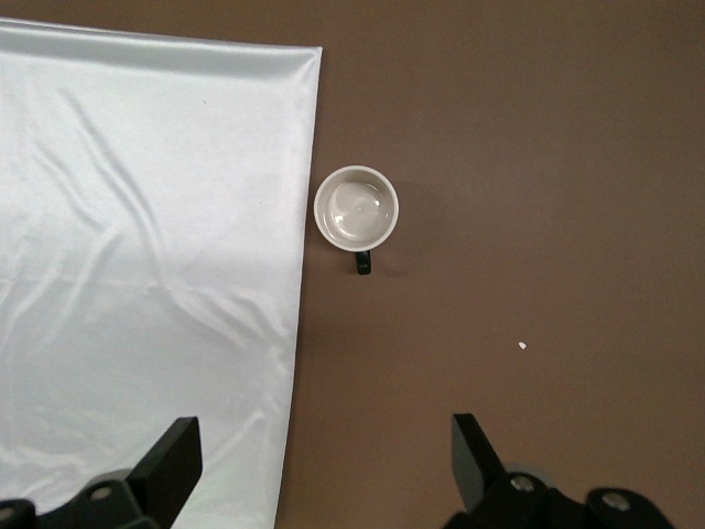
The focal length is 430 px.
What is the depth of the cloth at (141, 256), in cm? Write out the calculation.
True span ~ 60.4 cm
Endpoints: (123, 467), (160, 37)
Apparent span = sqrt((160 - 123)**2 + (467 - 37)**2) = 432 px
Distance = focal length * true span / apparent span = 430 * 60.4 / 432 = 60.1 cm
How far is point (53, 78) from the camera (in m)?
0.564
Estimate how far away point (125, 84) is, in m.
0.559
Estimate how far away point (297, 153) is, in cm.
55.6
